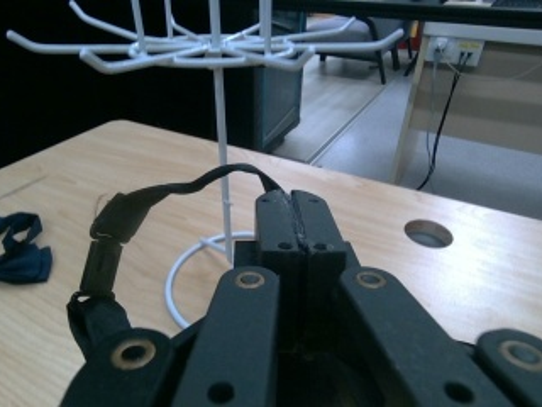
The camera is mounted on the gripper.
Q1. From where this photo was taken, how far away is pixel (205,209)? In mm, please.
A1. 430 millimetres

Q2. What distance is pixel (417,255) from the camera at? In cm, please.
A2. 37.4 centimetres

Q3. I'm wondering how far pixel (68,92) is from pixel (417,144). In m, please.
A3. 1.410 metres

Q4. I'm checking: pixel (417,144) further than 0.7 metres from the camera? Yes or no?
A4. yes

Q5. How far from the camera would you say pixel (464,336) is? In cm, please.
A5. 29.5 centimetres

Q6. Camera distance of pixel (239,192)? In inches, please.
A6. 18.2 inches

